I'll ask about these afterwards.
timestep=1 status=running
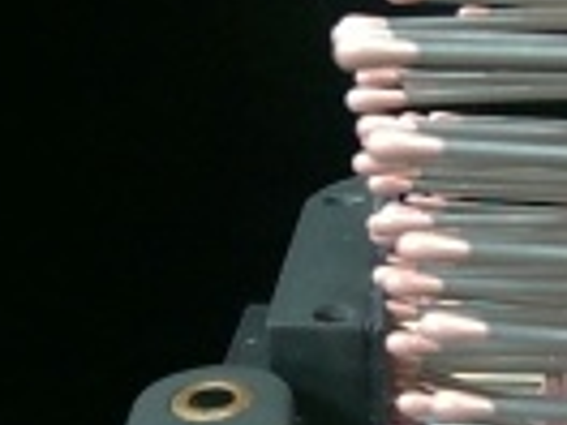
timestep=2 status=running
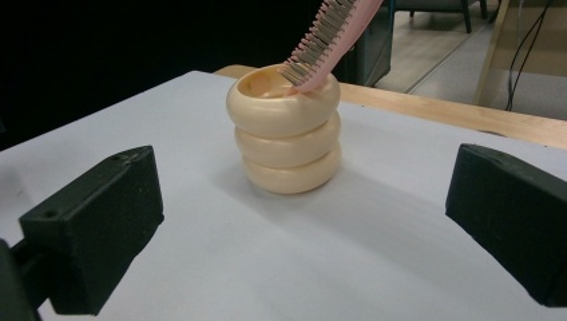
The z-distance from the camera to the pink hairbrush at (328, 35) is 0.6 ft.
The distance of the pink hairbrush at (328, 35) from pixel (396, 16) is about 13.2 ft.
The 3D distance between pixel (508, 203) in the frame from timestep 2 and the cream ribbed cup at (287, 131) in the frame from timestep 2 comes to 0.6 ft.
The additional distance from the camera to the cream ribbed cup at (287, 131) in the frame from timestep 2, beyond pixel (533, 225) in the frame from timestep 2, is 0.6 ft.
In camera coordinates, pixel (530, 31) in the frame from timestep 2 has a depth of 3.6 ft.
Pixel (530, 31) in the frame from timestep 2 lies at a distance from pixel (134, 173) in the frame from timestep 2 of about 4.9 ft.
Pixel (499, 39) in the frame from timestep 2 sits 4.0 ft from the camera.
